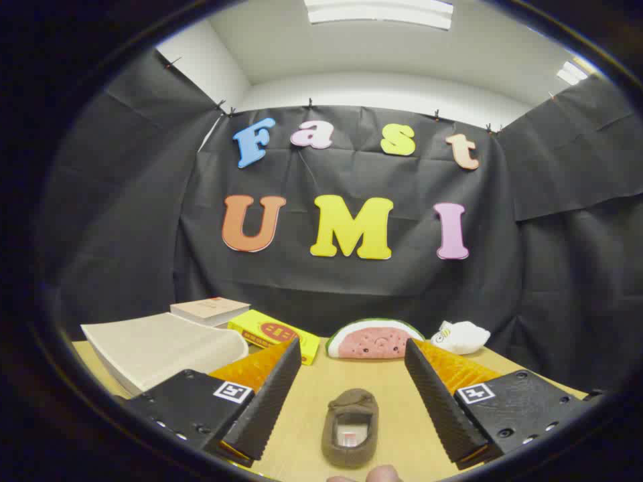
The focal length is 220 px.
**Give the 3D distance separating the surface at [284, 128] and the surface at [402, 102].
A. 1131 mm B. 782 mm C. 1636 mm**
B.

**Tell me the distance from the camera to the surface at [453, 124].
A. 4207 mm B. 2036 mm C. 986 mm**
C.

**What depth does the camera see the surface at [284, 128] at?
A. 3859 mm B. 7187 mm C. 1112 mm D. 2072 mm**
C.

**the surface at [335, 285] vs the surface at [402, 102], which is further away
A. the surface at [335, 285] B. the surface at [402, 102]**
B.

